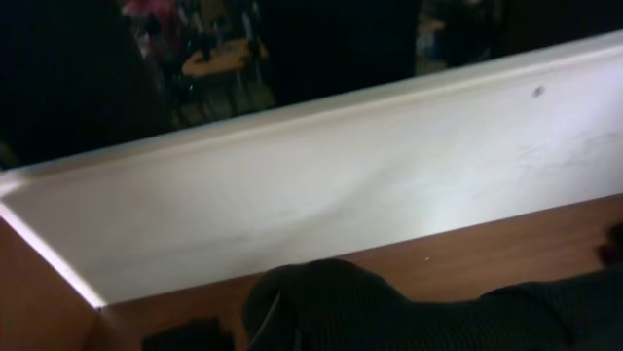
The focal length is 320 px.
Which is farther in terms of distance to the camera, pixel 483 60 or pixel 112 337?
pixel 112 337

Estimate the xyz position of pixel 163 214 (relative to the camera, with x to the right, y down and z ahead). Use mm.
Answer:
(-313, 82, 660)

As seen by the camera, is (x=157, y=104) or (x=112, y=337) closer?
(x=157, y=104)

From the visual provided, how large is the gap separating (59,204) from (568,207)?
3.767ft

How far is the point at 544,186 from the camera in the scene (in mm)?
741

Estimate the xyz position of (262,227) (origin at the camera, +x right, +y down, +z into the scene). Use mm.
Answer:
(-113, 116, 712)

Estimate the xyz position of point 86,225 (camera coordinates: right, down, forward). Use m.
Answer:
(-0.471, 0.103, 0.651)

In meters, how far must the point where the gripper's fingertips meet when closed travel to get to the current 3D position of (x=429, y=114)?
0.571

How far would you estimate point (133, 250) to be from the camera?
705 millimetres

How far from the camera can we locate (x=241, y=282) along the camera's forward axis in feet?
2.563

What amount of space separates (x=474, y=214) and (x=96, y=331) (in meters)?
0.946

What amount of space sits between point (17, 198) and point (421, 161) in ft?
2.616

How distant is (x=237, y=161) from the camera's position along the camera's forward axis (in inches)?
24.00

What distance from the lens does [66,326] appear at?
67.8 centimetres

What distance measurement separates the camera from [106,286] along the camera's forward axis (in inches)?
29.80

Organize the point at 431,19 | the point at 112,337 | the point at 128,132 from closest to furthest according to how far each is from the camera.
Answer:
the point at 431,19 < the point at 128,132 < the point at 112,337

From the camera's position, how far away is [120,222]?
0.657 metres

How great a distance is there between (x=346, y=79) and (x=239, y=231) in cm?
40.0

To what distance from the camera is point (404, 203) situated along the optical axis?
28.36 inches

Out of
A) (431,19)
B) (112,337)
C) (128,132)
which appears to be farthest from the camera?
(112,337)

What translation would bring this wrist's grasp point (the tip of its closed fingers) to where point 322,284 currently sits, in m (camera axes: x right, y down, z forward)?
(0.004, -0.006, -0.015)

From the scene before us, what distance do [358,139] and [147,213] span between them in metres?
0.458

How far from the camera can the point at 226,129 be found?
23.26 inches

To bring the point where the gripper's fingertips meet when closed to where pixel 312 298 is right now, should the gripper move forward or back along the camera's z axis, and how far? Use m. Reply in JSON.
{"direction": "back", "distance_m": 0.020}

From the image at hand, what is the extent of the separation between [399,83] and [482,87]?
15.0cm

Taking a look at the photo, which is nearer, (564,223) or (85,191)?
(85,191)

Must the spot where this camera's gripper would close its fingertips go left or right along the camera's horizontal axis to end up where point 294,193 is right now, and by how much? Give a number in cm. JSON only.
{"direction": "left", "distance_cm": 3.7}
